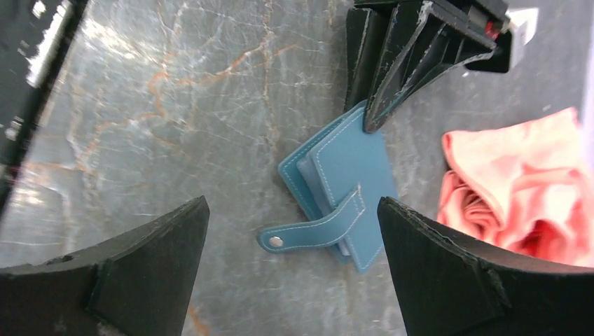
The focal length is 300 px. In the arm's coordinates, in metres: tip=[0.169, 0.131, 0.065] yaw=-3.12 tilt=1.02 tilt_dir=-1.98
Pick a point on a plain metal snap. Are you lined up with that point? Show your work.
Plain metal snap: pixel (275, 241)
Where the gripper would land if lowered straight down: (242, 194)
Error right in the picture ≈ 0.017 m
Error up in the picture ≈ -0.031 m
Picture right, in the arm's axes = (cos(yaw), sin(yaw)) = (cos(-3.12), sin(-3.12)) = (-1.000, -0.022)
Picture up, in the arm's axes = (-sin(yaw), cos(yaw)) = (0.022, -1.000)
Move = error right × picture right + error up × picture up = 0.017 × (-1.000, -0.022) + (-0.031) × (0.022, -1.000) = (-0.018, 0.031) m
Goal = tip + move = (0.169, 0.131) + (-0.018, 0.031) = (0.151, 0.162) m
Length of the move = √((-0.018)² + 0.031²) = 0.036 m
Lined up (within 0.02 m)? 0.036 ≥ 0.02, so no
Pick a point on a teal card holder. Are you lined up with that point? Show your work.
Teal card holder: pixel (351, 164)
Where the gripper would land if lowered straight down: (242, 194)
Error right in the picture ≈ 0.060 m
Error up in the picture ≈ 0.019 m
Picture right, in the arm's axes = (cos(yaw), sin(yaw)) = (cos(-3.12), sin(-3.12)) = (-1.000, -0.022)
Picture up, in the arm's axes = (-sin(yaw), cos(yaw)) = (0.022, -1.000)
Move = error right × picture right + error up × picture up = 0.060 × (-1.000, -0.022) + 0.019 × (0.022, -1.000) = (-0.060, -0.020) m
Goal = tip + move = (0.169, 0.131) + (-0.060, -0.020) = (0.109, 0.111) m
Length of the move = √((-0.060)² + (-0.020)²) = 0.063 m
Lined up (within 0.02 m)? 0.063 ≥ 0.02, so no
